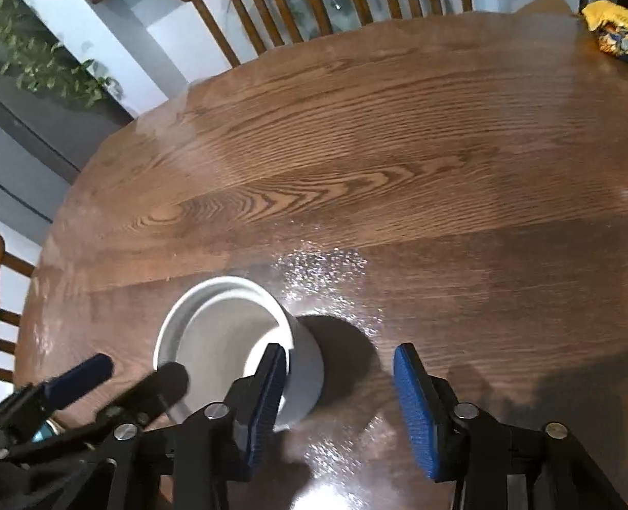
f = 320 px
Seen from the camera, pixel (196, 37) lies further off than pixel (316, 49) by about 67 centimeters.
Straight-line distance, pixel (316, 49) to pixel (157, 90): 107 centimeters.
Between pixel (157, 90) and pixel (230, 476), the one more in the foreground is pixel (230, 476).
Pixel (483, 192) is at a depth of 19 centimeters.
The distance separating pixel (230, 476) and pixel (127, 201) is roughly 37 centimeters.
